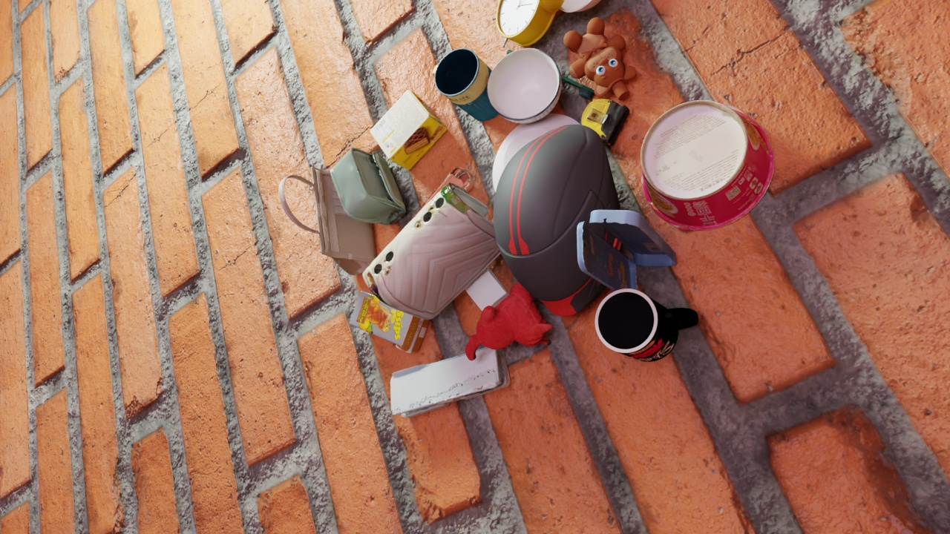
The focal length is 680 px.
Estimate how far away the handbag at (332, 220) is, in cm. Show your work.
Edges: (288, 175), (363, 270)
True span: about 20.8 cm
Apparent span = sqrt((363 - 288)^2 + (270 - 175)^2) = 121 px
Depth = focal length * true span / apparent span = 680 * 20.8 / 121 = 116.9 cm
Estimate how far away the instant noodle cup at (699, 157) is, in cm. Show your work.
Edges: (641, 164), (773, 164)
True span: about 17.8 cm
Apparent span = 773 - 641 = 132 px
Depth = focal length * true span / apparent span = 680 * 17.8 / 132 = 91.7 cm
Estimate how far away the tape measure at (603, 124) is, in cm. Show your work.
Edges: (625, 105), (605, 144)
True span: about 6.6 cm
Apparent span = sqrt((625 - 605)^2 + (144 - 105)^2) = 44 px
Depth = focal length * true span / apparent span = 680 * 6.6 / 44 = 102.0 cm
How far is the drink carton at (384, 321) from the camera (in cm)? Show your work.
Edges: (354, 305), (424, 337)
True span: about 12.8 cm
Apparent span = sqrt((424 - 354)^2 + (337 - 305)^2) = 77 px
Depth = focal length * true span / apparent span = 680 * 12.8 / 77 = 113.0 cm
